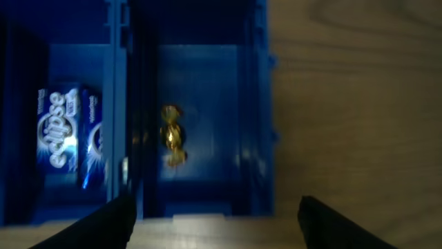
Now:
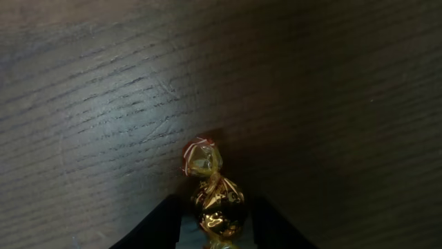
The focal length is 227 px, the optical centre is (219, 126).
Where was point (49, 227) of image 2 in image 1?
out of view
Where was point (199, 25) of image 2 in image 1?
out of view
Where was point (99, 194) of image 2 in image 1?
out of view
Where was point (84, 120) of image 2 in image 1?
out of view
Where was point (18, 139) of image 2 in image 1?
out of view
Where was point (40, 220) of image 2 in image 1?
out of view
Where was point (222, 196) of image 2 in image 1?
moved
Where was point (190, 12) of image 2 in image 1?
out of view
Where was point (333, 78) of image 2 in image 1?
out of view
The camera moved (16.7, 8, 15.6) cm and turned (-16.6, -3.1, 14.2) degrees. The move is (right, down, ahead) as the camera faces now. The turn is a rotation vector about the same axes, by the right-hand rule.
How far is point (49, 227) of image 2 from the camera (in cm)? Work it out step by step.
Match in image 1: out of view, so can't triangulate
Estimated depth ≈ 9.8 cm
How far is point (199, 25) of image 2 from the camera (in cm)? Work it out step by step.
Match in image 1: out of view, so can't triangulate
Estimated depth ≈ 8.6 cm
